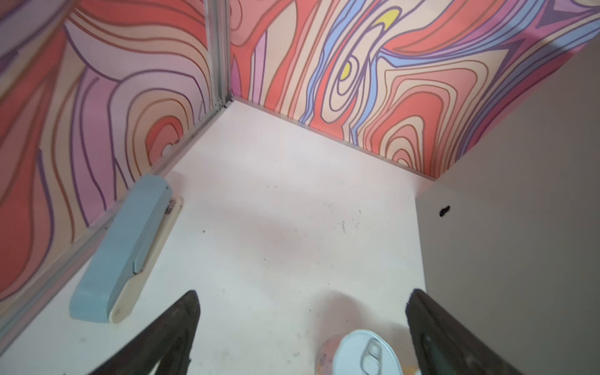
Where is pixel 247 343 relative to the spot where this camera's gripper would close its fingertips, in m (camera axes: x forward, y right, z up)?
(0.152, -0.064, -0.124)

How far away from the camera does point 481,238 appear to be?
27.7 centimetres

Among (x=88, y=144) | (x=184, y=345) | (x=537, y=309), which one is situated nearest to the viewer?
(x=184, y=345)

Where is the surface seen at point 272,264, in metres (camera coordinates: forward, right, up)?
(0.304, -0.042, -0.109)

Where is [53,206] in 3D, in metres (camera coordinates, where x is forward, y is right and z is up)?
(0.263, -0.312, -0.026)

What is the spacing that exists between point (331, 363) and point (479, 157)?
0.342 m

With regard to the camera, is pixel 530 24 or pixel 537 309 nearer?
pixel 537 309

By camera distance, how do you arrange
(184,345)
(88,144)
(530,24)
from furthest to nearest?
(530,24) → (88,144) → (184,345)

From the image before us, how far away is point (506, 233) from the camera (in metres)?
0.250

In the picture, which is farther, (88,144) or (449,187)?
(449,187)

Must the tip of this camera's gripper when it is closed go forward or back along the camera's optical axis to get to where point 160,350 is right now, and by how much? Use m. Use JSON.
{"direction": "back", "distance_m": 0.025}

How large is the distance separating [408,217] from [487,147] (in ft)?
0.549

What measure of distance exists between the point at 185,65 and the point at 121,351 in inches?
17.71

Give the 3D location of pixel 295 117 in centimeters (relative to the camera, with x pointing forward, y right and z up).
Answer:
(53.5, -1.6, 15.9)

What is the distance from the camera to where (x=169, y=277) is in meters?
0.265

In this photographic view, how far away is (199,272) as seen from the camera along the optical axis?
27.6 centimetres

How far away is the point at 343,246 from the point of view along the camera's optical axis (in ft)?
1.140

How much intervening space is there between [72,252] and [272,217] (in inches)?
10.84

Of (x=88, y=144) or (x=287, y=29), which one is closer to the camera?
(x=88, y=144)

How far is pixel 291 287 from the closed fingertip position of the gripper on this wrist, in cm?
21.5

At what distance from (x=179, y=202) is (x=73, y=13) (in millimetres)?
221

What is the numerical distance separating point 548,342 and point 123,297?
407mm

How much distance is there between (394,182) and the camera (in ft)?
1.546

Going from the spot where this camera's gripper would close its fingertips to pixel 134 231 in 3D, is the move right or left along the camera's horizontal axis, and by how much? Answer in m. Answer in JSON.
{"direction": "left", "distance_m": 0.185}

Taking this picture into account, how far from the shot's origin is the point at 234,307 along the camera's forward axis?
0.263m

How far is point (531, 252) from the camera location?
0.219 meters

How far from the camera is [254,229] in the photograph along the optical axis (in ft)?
1.075
